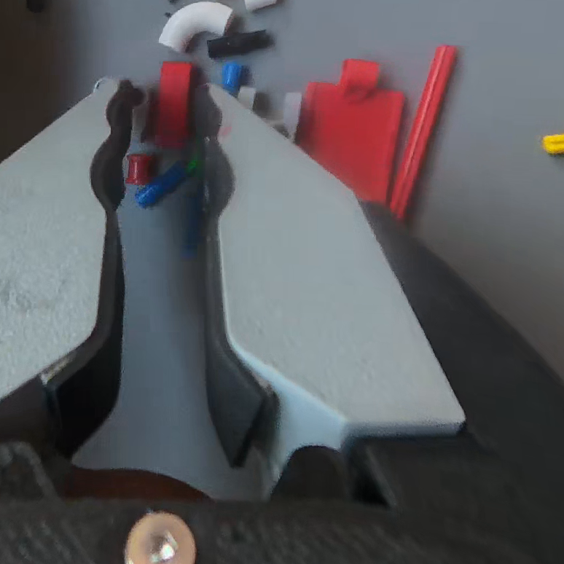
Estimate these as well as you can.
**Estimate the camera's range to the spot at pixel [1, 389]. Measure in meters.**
0.066 meters

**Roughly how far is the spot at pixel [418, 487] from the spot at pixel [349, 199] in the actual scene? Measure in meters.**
0.045 meters

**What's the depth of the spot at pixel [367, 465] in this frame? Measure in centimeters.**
7.0 centimeters

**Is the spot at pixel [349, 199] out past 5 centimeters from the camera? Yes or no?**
Yes

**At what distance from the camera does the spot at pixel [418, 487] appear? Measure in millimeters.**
68 millimeters

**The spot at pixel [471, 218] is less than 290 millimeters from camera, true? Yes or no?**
Yes

